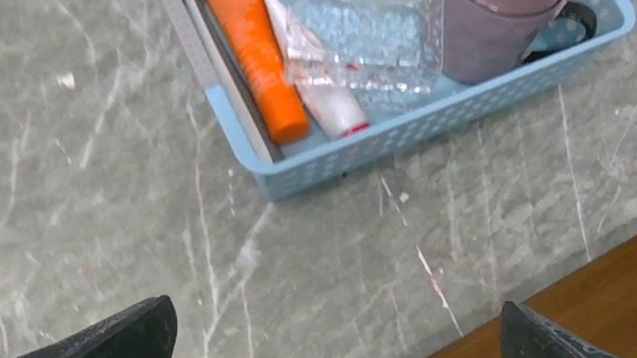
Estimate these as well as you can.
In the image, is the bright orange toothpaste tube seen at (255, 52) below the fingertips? no
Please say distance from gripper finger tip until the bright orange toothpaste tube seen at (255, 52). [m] 0.308
